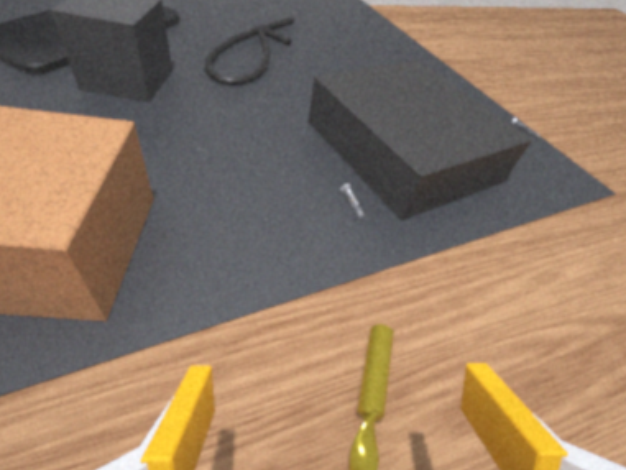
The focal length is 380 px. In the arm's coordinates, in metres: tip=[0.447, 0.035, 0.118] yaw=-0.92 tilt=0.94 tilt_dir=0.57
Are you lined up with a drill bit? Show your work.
Drill bit: at (365, 452)
Where the gripper would land if it went straight down: (308, 447)
Gap right in the image ≈ 0.020 m
Gap up in the image ≈ -0.003 m
Image right, in the arm's axes = (cos(yaw), sin(yaw)) = (cos(-0.92), sin(-0.92)) = (0.606, -0.796)
Image up, in the arm's axes = (-sin(yaw), cos(yaw)) = (0.796, 0.606)
Move = gap right × image right + gap up × image up = 0.020 × (0.606, -0.796) + (-0.003) × (0.796, 0.606) = (0.010, -0.018) m
Target = tip + move = (0.447, 0.035) + (0.010, -0.018) = (0.457, 0.017) m
Length of the move = √(0.010² + (-0.018)²) = 0.021 m
Lined up (within 0.02 m)? 0.021 ≥ 0.02, so no
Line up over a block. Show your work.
Block: at (115, 41)
Where the gripper would land if it went straight down: (308, 447)
Gap right in the image ≈ -0.130 m
Gap up in the image ≈ 0.235 m
Image right, in the arm's axes = (cos(yaw), sin(yaw)) = (cos(-0.92), sin(-0.92)) = (0.606, -0.796)
Image up, in the arm's axes = (-sin(yaw), cos(yaw)) = (0.796, 0.606)
Move = gap right × image right + gap up × image up = -0.130 × (0.606, -0.796) + 0.235 × (0.796, 0.606) = (0.108, 0.246) m
Target = tip + move = (0.447, 0.035) + (0.108, 0.246) = (0.555, 0.281) m
Length of the move = √(0.108² + 0.246²) = 0.269 m
Already lined up (within 0.02 m)? 0.269 ≥ 0.02, so no
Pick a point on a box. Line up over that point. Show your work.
Box: at (12, 209)
Where the gripper would land if it went straight down: (308, 447)
Gap right in the image ≈ -0.115 m
Gap up in the image ≈ 0.067 m
Image right, in the arm's axes = (cos(yaw), sin(yaw)) = (cos(-0.92), sin(-0.92)) = (0.606, -0.796)
Image up, in the arm's axes = (-sin(yaw), cos(yaw)) = (0.796, 0.606)
Move = gap right × image right + gap up × image up = -0.115 × (0.606, -0.796) + 0.067 × (0.796, 0.606) = (-0.016, 0.132) m
Target = tip + move = (0.447, 0.035) + (-0.016, 0.132) = (0.431, 0.167) m
Length of the move = √((-0.016)² + 0.132²) = 0.133 m
Already lined up (within 0.02 m)? 0.133 ≥ 0.02, so no
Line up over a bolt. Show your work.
Bolt: at (352, 199)
Where the gripper would land if it went straight down: (308, 447)
Gap right in the image ≈ 0.028 m
Gap up in the image ≈ 0.142 m
Image right, in the arm's axes = (cos(yaw), sin(yaw)) = (cos(-0.92), sin(-0.92)) = (0.606, -0.796)
Image up, in the arm's axes = (-sin(yaw), cos(yaw)) = (0.796, 0.606)
Move = gap right × image right + gap up × image up = 0.028 × (0.606, -0.796) + 0.142 × (0.796, 0.606) = (0.130, 0.064) m
Target = tip + move = (0.447, 0.035) + (0.130, 0.064) = (0.577, 0.099) m
Length of the move = √(0.130² + 0.064²) = 0.145 m
Already lined up (within 0.02 m)? 0.145 ≥ 0.02, so no
